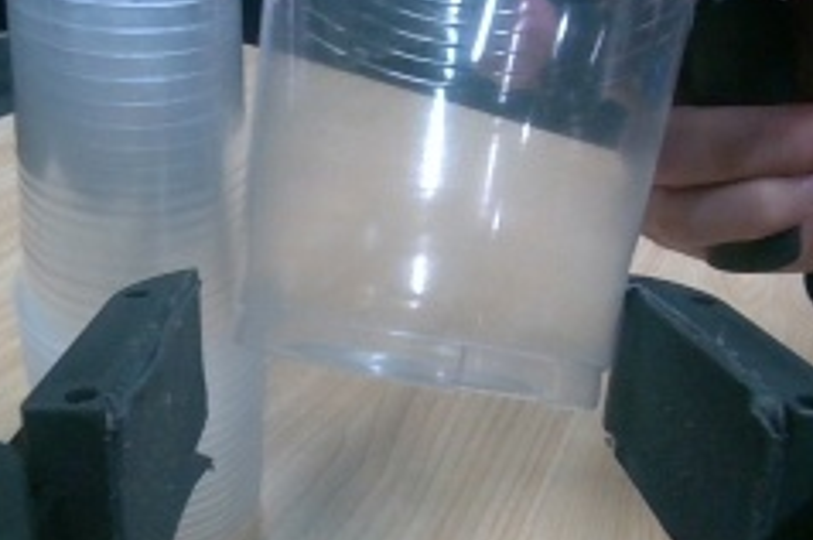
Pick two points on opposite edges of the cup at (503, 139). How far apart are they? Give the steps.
Actual span ≈ 6.1 cm
Edge pixels: (255, 118), (657, 153)
Span in pixels = √((657 − 255)² + (153 − 118)²) = 404 px
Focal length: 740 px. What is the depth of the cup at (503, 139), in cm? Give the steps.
Distance = focal length × actual span / span in pixels = 740 × 6.1 / 404 = 11.2 cm
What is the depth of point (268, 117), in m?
0.11
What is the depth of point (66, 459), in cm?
7.1
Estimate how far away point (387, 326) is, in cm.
10.8
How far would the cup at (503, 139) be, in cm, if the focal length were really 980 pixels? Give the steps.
Distance = focal length × actual span / span in pixels = 980 × 6.1 / 404 = 14.8 cm
